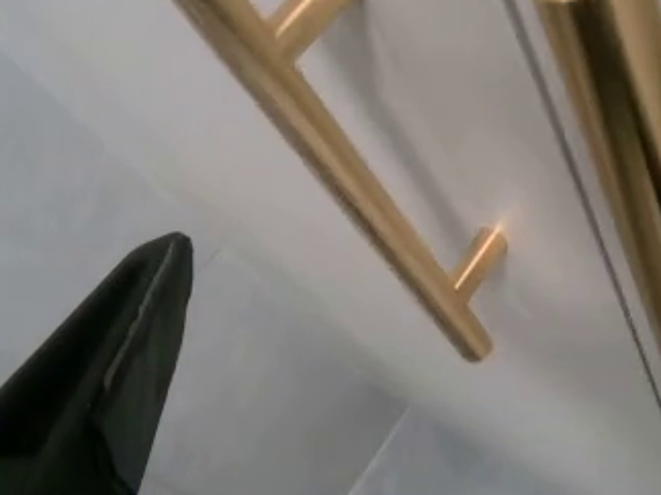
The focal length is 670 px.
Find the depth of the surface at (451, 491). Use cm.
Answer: Roughly 79.5 centimetres
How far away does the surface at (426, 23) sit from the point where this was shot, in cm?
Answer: Roughly 15.1 centimetres
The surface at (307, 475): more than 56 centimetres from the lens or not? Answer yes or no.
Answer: Yes
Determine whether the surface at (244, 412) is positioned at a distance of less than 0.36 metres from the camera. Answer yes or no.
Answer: No
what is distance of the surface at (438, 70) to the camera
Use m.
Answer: Roughly 0.163 metres
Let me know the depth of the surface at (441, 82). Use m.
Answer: Roughly 0.167 metres
